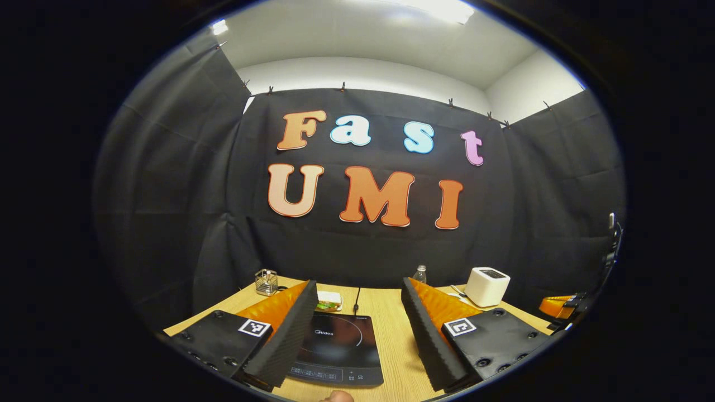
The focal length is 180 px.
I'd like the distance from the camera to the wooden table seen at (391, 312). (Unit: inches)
23.3
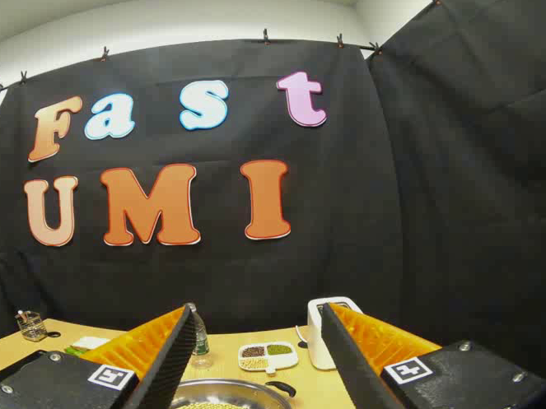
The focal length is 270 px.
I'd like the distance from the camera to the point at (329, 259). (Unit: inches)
39.8
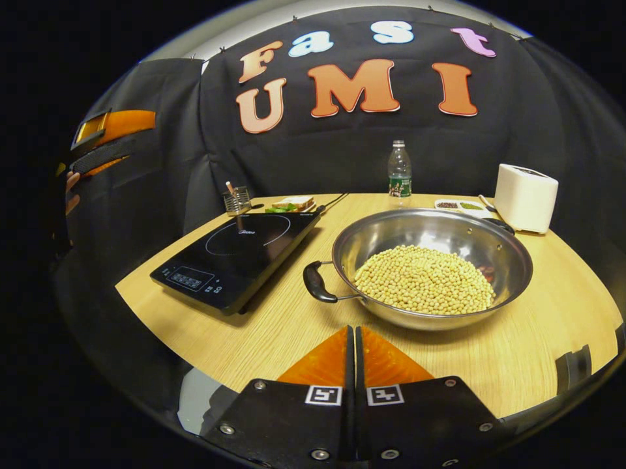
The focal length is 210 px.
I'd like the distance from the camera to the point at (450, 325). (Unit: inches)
5.0
